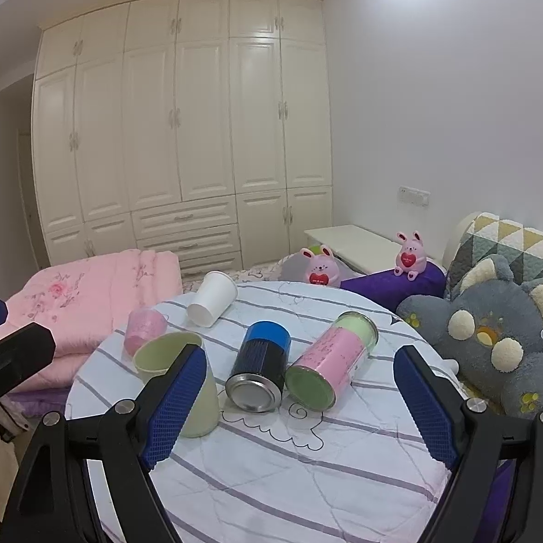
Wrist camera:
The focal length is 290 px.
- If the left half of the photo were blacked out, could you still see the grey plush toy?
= yes
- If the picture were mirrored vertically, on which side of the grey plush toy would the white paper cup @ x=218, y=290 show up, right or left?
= left
